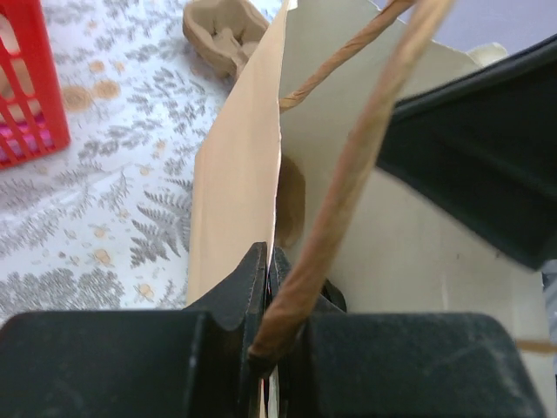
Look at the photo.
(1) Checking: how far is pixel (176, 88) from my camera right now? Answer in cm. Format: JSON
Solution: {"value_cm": 46.2}
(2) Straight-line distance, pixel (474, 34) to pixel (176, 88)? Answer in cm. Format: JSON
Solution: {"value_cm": 45.5}
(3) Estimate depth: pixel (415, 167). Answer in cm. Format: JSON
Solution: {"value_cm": 12.9}
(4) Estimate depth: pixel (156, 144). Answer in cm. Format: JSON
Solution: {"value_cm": 42.6}
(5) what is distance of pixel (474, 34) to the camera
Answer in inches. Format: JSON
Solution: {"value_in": 20.3}
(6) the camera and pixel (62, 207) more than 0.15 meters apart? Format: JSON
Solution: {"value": true}
